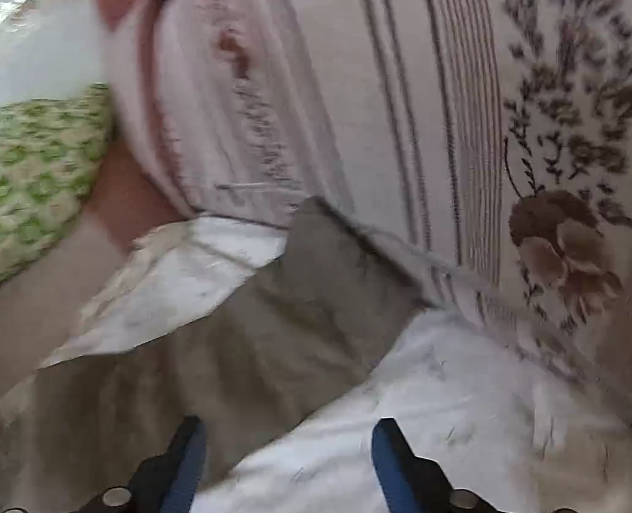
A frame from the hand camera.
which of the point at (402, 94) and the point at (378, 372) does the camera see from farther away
The point at (378, 372).
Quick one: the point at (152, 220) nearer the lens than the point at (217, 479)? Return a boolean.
False
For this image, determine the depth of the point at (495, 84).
125 millimeters.
